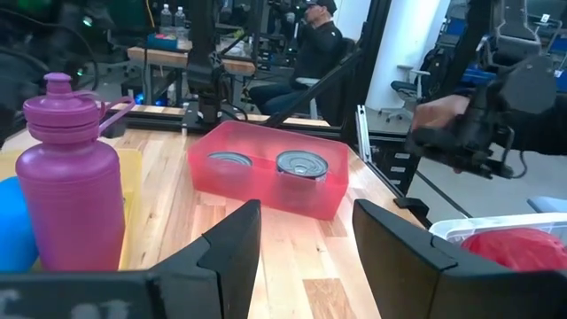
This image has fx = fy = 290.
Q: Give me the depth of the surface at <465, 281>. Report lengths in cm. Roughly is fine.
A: I'd say 5 cm.
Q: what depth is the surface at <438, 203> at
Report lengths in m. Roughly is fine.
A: About 2.35 m.
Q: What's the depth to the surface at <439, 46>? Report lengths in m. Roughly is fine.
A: 3.65 m.
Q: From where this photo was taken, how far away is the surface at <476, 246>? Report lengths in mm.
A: Its depth is about 192 mm.
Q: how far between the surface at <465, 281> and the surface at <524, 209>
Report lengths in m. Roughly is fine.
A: 3.13 m
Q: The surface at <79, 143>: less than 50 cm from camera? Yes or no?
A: Yes.
